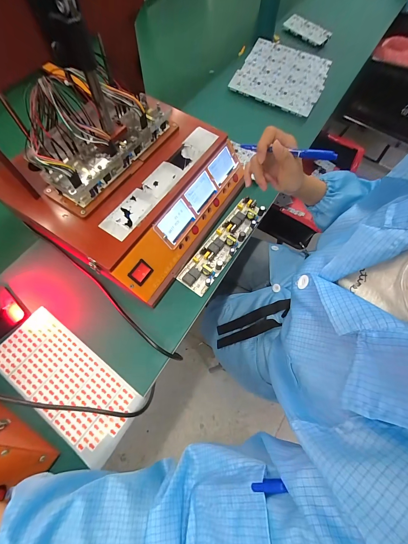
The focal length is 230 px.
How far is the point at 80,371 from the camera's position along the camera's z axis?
37.3 cm

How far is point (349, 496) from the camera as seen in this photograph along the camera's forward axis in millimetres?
151

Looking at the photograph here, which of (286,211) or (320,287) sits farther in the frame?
(286,211)

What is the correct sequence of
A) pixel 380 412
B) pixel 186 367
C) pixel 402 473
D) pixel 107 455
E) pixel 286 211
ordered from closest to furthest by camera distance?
pixel 402 473 → pixel 380 412 → pixel 107 455 → pixel 286 211 → pixel 186 367

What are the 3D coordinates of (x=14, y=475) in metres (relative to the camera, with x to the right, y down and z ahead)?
(-0.239, 0.257, 0.289)

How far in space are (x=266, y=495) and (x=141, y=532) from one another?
14.7cm

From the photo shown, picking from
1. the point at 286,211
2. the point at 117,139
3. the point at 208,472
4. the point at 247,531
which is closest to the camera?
the point at 247,531

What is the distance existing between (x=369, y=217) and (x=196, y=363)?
911 millimetres

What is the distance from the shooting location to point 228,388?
101.5cm

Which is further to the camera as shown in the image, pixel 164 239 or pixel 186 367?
pixel 186 367

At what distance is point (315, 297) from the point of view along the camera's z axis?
0.274 m

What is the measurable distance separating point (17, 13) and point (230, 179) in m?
0.358

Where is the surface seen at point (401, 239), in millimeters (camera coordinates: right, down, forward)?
(177, -29, 205)

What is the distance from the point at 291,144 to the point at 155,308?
345 millimetres

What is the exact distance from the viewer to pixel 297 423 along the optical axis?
214mm

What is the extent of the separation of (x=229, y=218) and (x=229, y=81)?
45.0 cm

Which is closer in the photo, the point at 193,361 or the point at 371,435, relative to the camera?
the point at 371,435

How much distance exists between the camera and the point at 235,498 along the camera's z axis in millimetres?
233

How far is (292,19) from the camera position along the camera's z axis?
0.773m

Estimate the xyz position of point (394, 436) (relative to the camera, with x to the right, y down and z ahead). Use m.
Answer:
(0.132, 0.114, 0.159)

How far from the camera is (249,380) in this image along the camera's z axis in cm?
55.0

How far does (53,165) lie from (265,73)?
670 mm

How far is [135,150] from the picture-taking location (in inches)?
16.06
